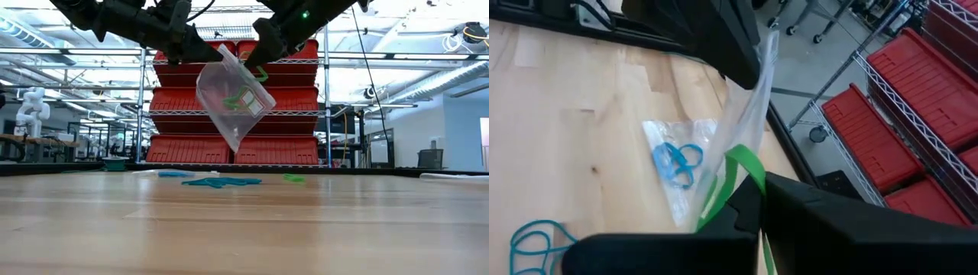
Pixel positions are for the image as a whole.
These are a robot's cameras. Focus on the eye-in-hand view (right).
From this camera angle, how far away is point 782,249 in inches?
2.99

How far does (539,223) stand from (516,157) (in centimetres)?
8.0

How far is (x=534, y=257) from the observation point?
217mm

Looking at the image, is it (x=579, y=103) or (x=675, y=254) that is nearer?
(x=675, y=254)

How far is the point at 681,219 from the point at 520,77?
279mm

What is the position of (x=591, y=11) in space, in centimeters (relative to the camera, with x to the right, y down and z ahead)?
(-24.1, -21.6, 41.2)

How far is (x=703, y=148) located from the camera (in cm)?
38.5

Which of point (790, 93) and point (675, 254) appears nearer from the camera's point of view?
point (675, 254)

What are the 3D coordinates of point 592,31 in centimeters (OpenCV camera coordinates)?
(-24.4, -18.4, 41.9)

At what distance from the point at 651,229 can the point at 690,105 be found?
0.227 m

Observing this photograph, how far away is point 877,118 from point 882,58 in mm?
277

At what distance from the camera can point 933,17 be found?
39.04 inches

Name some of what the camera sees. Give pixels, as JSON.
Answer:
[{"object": "green band", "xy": [729, 179]}]

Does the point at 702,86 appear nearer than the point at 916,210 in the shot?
Yes

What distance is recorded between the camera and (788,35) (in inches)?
123.66

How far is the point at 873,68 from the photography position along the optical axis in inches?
44.54

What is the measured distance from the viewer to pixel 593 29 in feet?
1.376

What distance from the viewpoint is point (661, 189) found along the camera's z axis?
12.27 inches
